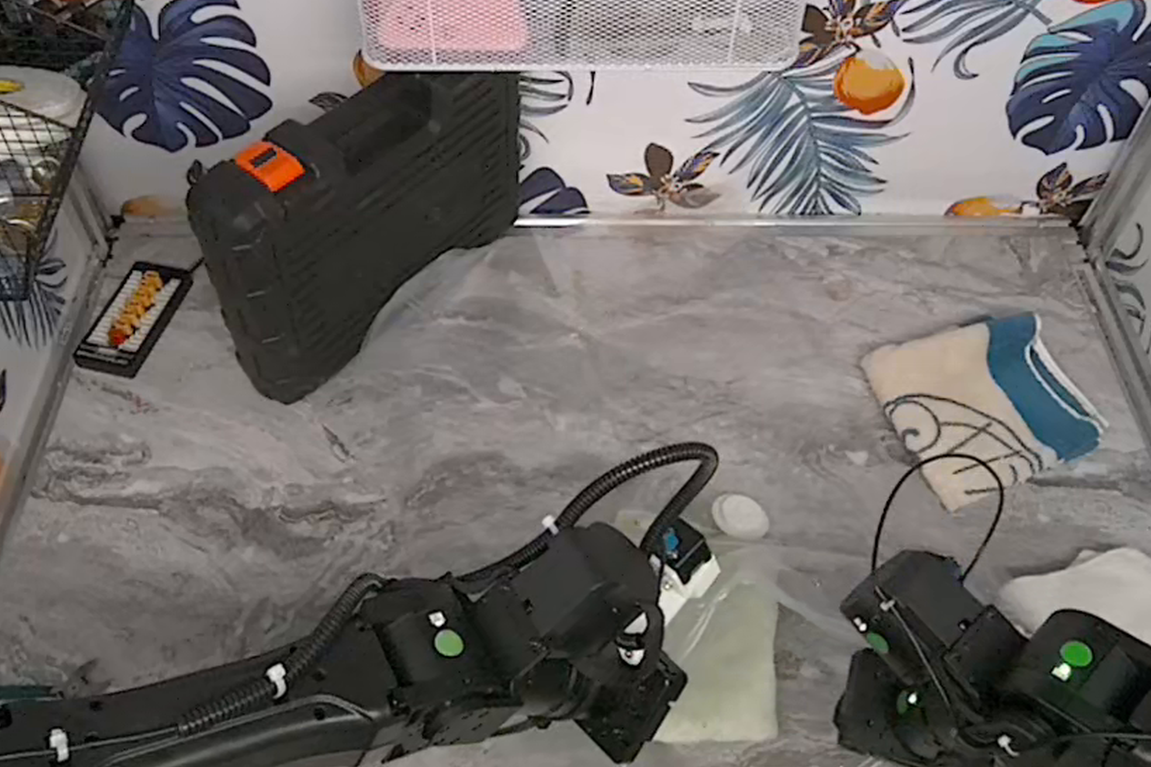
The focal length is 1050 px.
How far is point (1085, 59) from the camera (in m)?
1.09
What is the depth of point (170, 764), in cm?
45.6
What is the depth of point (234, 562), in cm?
97.3
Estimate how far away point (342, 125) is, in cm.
93.3
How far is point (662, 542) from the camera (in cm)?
65.7
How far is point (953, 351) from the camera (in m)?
1.07
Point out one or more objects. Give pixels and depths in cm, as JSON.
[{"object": "black plastic tool case", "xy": [311, 232], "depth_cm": 91.1}, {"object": "small black orange box", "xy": [125, 337], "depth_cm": 111.1}, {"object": "pink triangle object", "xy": [459, 0], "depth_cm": 90.9}]
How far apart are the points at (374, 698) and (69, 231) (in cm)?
89.7
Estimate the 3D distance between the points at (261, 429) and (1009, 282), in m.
0.84
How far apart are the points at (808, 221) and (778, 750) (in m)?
0.66
